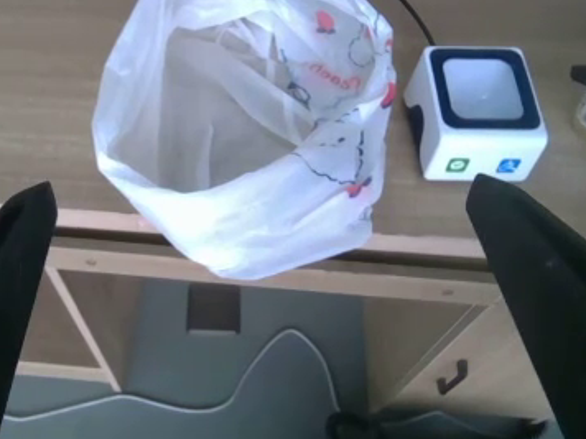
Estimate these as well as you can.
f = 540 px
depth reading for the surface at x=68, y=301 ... 68 centimetres
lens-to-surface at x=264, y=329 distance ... 115 centimetres
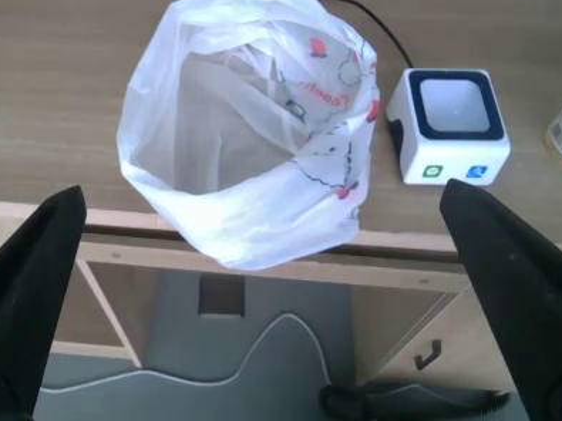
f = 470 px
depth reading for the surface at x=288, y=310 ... 116 centimetres
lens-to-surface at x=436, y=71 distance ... 52 centimetres
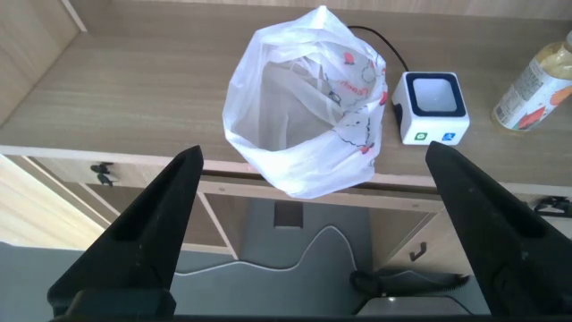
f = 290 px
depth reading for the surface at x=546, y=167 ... 48 centimetres
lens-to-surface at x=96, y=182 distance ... 59 centimetres
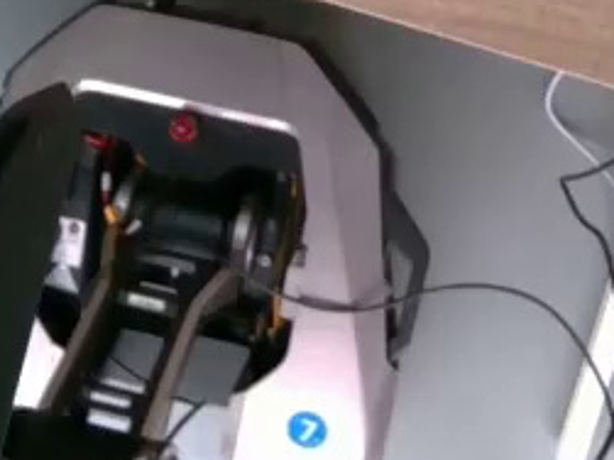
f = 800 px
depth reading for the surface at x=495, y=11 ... 33 centimetres
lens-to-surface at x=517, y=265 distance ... 113 centimetres
